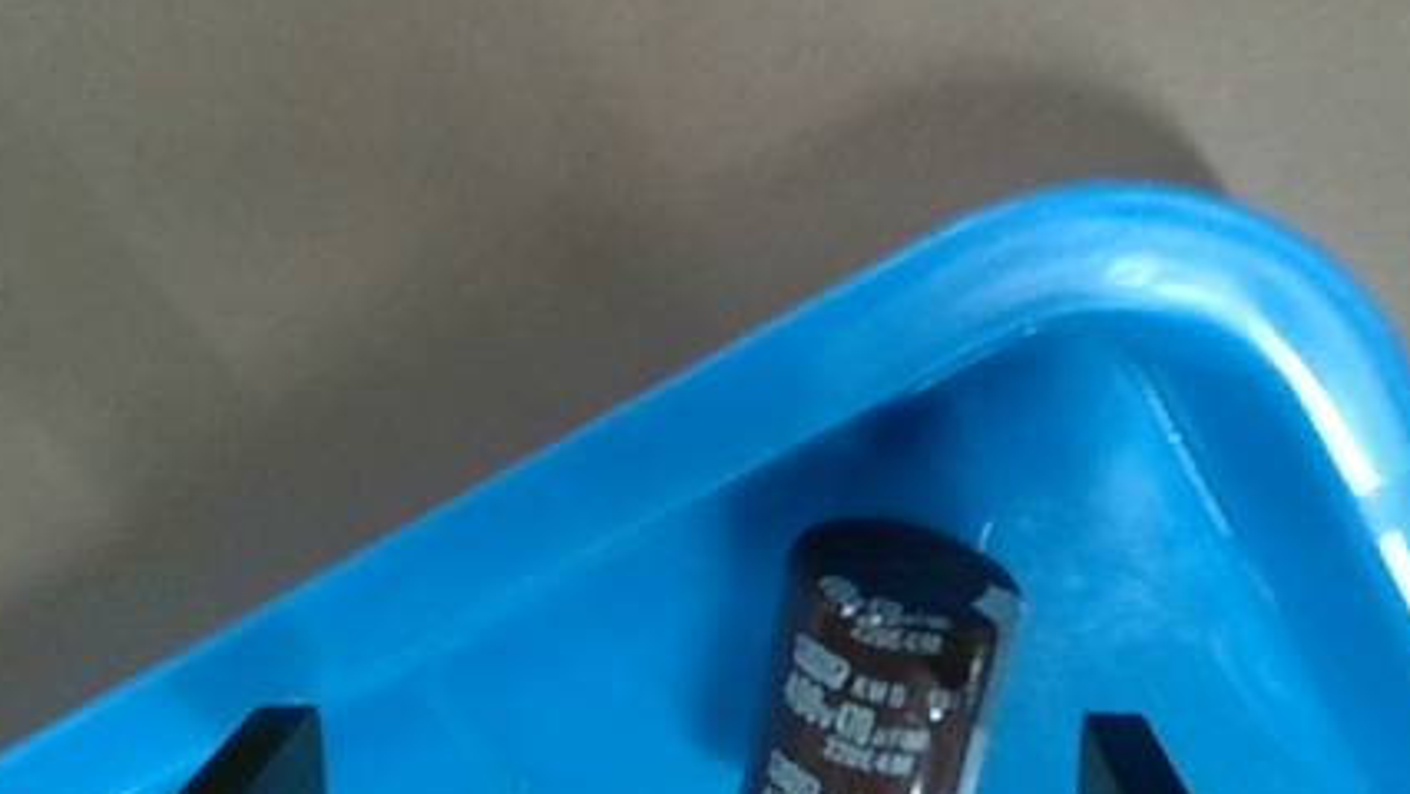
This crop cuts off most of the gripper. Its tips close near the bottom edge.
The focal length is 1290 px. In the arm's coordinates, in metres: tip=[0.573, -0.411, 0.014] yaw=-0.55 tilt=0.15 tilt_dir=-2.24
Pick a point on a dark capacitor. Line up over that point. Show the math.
Dark capacitor: pixel (872, 732)
Going straight down, the gripper lands at: (712, 698)
Offset right in the picture ≈ 0.020 m
Offset up in the picture ≈ 0.013 m, ignoring height (the point only appears below the landing spot because of the viewpoint)
Picture right, in the arm's axes = (cos(yaw), sin(yaw)) = (cos(-0.55), sin(-0.55)) = (0.853, -0.523)
Picture up, in the arm's axes = (-sin(yaw), cos(yaw)) = (0.523, 0.853)
Move = offset right · picture right + offset up · picture up = 0.020 · (0.853, -0.523) + 0.013 · (0.523, 0.853) = (0.024, 0.001) m
Target = tip + move = (0.573, -0.411) + (0.024, 0.001) = (0.597, -0.410) m
Length of the move = √(0.024² + 0.001²) = 0.024 m
Lined up before moving (within 0.02 m)? 0.024 ≥ 0.02, so no
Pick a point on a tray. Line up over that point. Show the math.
Tray: pixel (1269, 319)
Going straight down, the gripper lands at: (712, 698)
Offset right in the picture ≈ 0.065 m
Offset up in the picture ≈ 0.063 m
Picture right, in the arm's axes = (cos(yaw), sin(yaw)) = (cos(-0.55), sin(-0.55)) = (0.853, -0.523)
Picture up, in the arm's axes = (-sin(yaw), cos(yaw)) = (0.523, 0.853)
Move = offset right · picture right + offset up · picture up = 0.065 · (0.853, -0.523) + 0.063 · (0.523, 0.853) = (0.088, 0.020) m
Target = tip + move = (0.573, -0.411) + (0.088, 0.020) = (0.661, -0.391) m
Length of the move = √(0.088² + 0.020²) = 0.090 m
Lined up before moving (within 0.02 m)? 0.090 ≥ 0.02, so no
